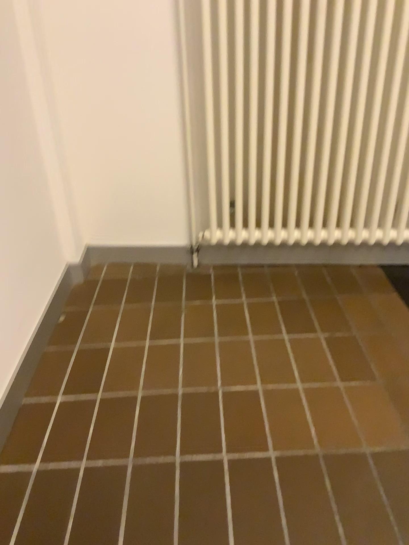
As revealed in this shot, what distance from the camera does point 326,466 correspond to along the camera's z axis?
964 millimetres

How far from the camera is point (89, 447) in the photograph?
40.6 inches

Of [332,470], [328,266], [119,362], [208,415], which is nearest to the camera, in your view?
[332,470]

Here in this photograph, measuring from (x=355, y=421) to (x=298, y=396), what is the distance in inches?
5.8

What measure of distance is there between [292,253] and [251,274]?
18cm

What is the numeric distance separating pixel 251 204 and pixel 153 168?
1.24ft

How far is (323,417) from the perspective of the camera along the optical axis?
108 cm

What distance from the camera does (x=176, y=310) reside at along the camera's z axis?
1493 millimetres

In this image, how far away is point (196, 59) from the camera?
1446 millimetres

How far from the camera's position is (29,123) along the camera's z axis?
1315 mm

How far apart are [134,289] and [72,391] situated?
50 centimetres

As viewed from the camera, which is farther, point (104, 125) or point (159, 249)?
point (159, 249)

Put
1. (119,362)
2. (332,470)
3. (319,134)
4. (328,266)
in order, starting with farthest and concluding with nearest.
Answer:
(328,266), (319,134), (119,362), (332,470)

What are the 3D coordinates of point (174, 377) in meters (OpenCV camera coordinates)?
(-0.08, 0.28, 1.22)

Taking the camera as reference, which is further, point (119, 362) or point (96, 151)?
point (96, 151)

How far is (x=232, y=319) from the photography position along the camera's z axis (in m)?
1.44

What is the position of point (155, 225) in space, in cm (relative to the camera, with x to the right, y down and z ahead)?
(-19, -18, 177)

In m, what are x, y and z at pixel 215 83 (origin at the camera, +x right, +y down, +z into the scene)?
(0.03, -0.59, 1.42)

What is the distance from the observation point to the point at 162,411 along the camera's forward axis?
3.67 ft

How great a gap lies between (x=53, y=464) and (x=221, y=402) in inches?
16.1

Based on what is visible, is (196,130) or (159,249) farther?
(159,249)

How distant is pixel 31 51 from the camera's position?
4.39 ft

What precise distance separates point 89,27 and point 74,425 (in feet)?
3.89
